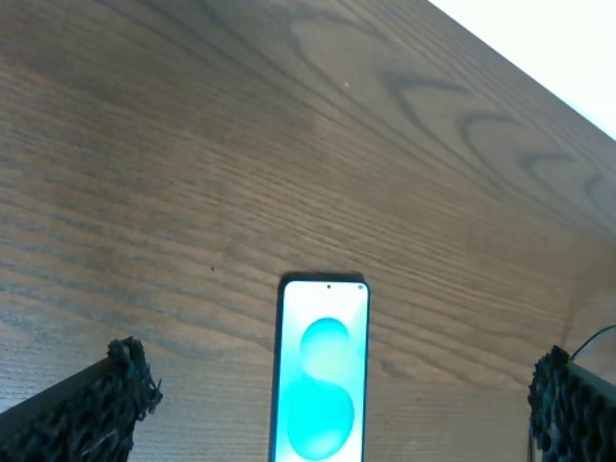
Question: Guess how far the spot at (x=445, y=46) is from the lens. Reply in plain English.
Answer: From the viewpoint of this photo, the spot at (x=445, y=46) is 39.7 cm away.

Question: camera to the spot at (x=262, y=367) distance pls
Reply in plain English.
Answer: In camera coordinates, the spot at (x=262, y=367) has a depth of 29.2 cm.

Question: Is the spot at (x=325, y=258) nearer the camera than the spot at (x=497, y=71), or is it the reverse? Reply in plain English.
Answer: Of the spot at (x=325, y=258) and the spot at (x=497, y=71), the one in front from the camera's view is the spot at (x=325, y=258).

Question: Has the spot at (x=570, y=379) got more than 3.3 cm of space between it and the camera?
Answer: yep

